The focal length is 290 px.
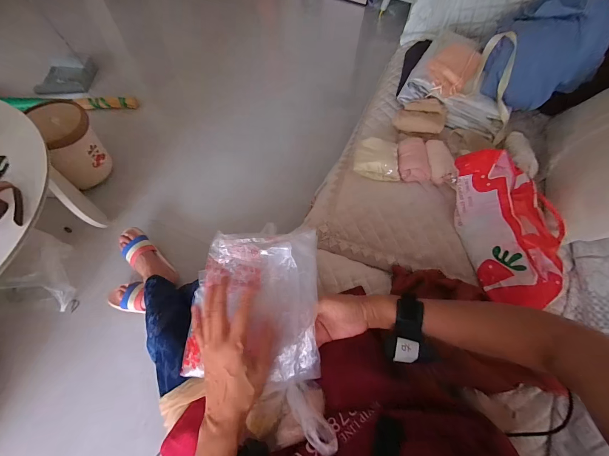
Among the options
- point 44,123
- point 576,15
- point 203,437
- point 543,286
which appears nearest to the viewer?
point 203,437

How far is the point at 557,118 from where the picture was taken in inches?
27.76

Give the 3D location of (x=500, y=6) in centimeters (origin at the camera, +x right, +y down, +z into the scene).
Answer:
(60.3, -68.1, 87.7)

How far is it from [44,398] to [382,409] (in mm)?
998

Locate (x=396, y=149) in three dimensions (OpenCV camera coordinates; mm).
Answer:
(220, -189, 684)

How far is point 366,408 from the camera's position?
42.5 cm

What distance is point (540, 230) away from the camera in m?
0.600

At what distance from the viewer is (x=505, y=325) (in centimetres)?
35.9

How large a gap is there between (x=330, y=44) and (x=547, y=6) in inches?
76.36

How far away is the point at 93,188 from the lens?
3.706 feet

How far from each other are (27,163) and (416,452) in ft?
3.164

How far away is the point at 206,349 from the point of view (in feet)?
1.249

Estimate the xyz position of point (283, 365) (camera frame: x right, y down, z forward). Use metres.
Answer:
(-0.029, 0.196, 0.405)

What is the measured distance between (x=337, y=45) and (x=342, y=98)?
1.280 feet

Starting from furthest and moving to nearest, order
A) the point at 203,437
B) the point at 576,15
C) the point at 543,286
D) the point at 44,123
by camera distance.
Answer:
the point at 44,123 → the point at 576,15 → the point at 543,286 → the point at 203,437

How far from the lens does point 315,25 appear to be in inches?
90.96

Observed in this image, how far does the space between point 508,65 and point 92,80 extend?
1.817m

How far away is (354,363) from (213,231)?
2.335 feet

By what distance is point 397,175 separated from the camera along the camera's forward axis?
2.193ft

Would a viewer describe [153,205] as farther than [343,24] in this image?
No

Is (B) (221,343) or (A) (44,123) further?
(A) (44,123)

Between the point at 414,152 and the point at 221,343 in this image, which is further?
the point at 414,152

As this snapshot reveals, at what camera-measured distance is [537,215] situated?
2.009 ft
